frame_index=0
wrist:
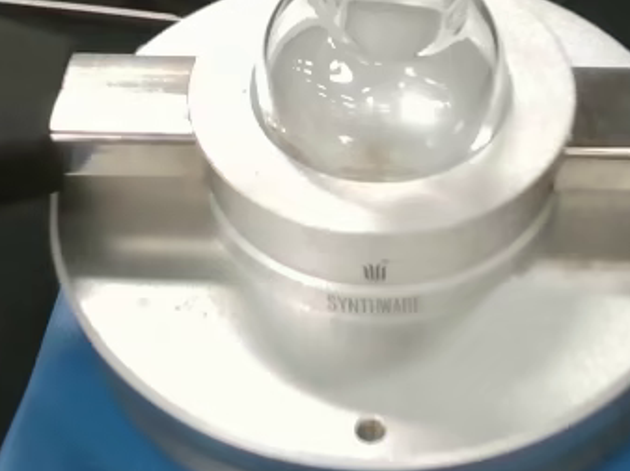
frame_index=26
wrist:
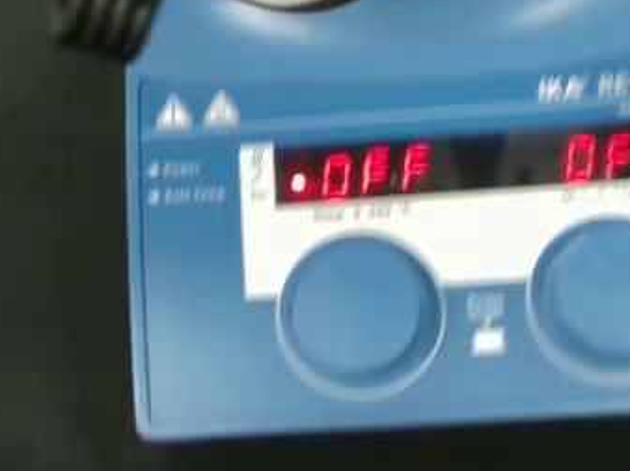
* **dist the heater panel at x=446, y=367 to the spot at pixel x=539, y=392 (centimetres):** 2.3
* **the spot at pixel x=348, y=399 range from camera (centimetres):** 27.6
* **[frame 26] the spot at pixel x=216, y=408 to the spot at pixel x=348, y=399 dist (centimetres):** 3.3
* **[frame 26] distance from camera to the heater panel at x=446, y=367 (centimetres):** 27.6
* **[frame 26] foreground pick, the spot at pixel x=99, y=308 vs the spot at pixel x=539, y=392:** spot at pixel x=539, y=392
